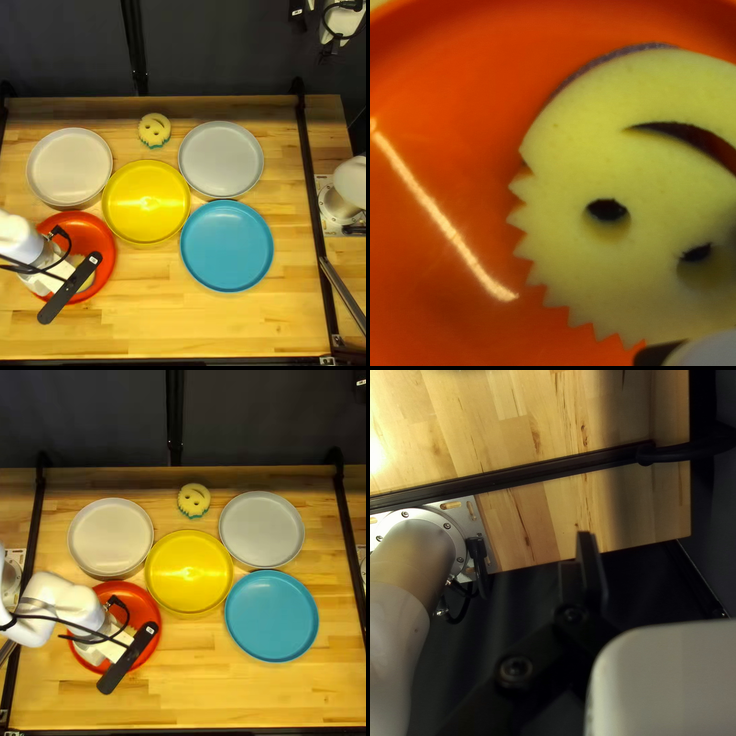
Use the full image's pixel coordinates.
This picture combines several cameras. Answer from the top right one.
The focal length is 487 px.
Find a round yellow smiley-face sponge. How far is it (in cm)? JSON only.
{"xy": [651, 176], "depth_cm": 14.7}
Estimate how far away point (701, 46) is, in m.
0.17
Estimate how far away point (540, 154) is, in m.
0.15
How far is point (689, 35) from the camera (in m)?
0.17
